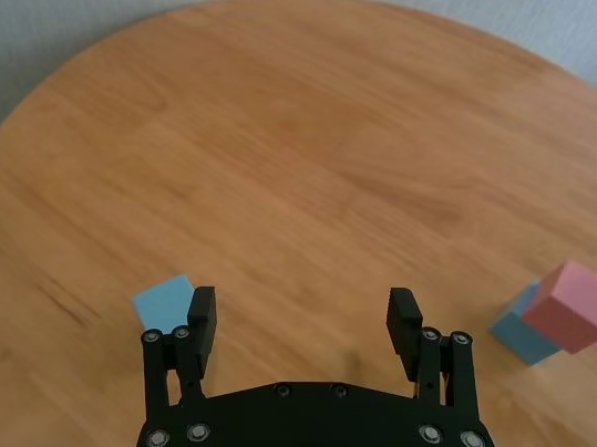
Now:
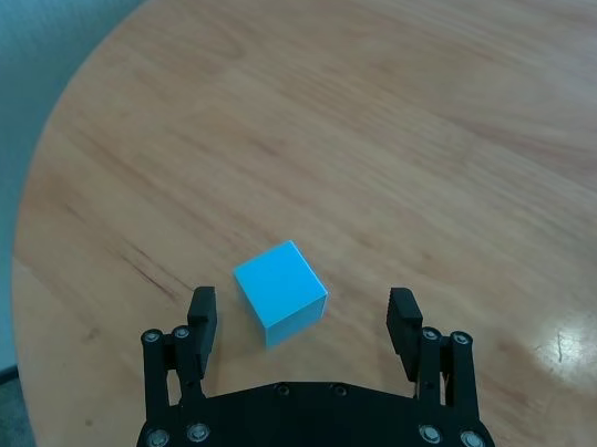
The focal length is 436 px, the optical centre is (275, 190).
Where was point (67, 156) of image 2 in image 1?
out of view
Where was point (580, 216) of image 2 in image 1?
[432, 257]
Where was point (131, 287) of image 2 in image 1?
[44, 314]
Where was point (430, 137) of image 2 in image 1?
[319, 188]
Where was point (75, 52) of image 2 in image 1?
[12, 91]
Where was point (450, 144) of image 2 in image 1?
[335, 194]
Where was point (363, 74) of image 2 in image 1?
[269, 130]
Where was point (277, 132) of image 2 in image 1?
[189, 178]
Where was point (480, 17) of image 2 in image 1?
[373, 85]
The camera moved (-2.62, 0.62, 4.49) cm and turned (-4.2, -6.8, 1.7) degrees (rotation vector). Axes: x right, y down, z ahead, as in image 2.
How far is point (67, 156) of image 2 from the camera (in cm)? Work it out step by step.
Match in image 1: out of view, so can't triangulate
Depth by eye ~ 26.2 cm
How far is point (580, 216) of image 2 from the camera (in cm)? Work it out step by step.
Match in image 1: (432, 257)
Lens distortion: small
Corrected for the turn = (432, 257) rotated by (4.2, 6.8, -1.7) degrees = (493, 222)
Parallax in x = 493 - 580 = -87 px
Pixels from centre = 493 - 275 = 218 px
Depth = (focal length * move right - pixels from centre * move ahead) / parallax = (436 * (-2.62) - 218 * 4.49) / (-87) = (-1142.32 - 978.82) / (-87) = -2121.14 / (-87) = 24.4 cm
